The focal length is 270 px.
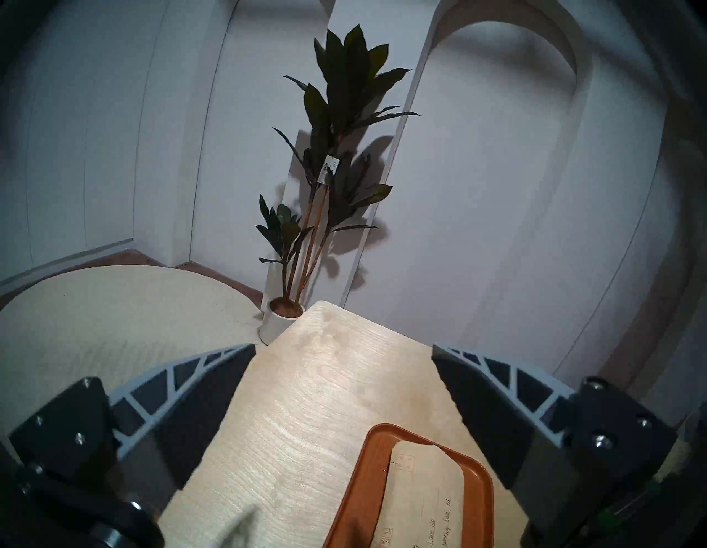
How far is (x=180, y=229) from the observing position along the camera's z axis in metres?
1.796

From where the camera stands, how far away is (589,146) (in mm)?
1009

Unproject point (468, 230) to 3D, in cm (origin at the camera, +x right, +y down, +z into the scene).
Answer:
(65.8, -22.8, 143.4)

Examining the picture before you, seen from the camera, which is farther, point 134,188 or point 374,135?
point 134,188

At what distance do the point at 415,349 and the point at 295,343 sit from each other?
0.236 m

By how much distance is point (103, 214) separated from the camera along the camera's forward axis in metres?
1.503

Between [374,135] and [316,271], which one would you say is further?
[316,271]

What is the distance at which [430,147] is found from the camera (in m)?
1.372

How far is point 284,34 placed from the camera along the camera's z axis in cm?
133.9

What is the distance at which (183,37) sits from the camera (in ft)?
4.180

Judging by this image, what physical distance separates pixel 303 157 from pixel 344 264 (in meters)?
0.592

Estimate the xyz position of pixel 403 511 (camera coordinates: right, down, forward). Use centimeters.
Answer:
(5.2, 22.9, 22.2)

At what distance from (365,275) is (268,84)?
1288mm

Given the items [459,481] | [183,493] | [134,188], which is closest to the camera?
[183,493]

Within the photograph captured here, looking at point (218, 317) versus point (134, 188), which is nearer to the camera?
point (218, 317)

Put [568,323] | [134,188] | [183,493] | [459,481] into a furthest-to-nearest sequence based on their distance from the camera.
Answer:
[134,188] → [568,323] → [459,481] → [183,493]

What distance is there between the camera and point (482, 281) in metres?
1.486

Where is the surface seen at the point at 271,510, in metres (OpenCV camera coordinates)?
(-0.072, 0.221, 0.215)

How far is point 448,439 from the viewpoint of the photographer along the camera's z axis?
0.344m

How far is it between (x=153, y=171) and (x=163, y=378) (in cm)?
208.1

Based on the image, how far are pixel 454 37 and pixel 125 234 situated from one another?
7.969ft

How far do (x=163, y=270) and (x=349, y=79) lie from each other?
162.8 centimetres

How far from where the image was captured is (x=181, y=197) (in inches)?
66.24
